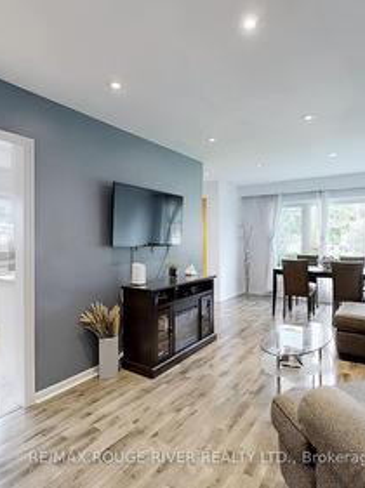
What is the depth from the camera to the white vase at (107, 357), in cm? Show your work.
Edge pixels: (108, 337), (108, 378)
Real size across the line of sight ≈ 37.1 cm
Size in the image = 378 - 337 = 41 px
Focal length ≈ 320 px
Distance from the camera = focal length × real size / size in the image = 320 × 37.1 / 41 = 289.6 cm
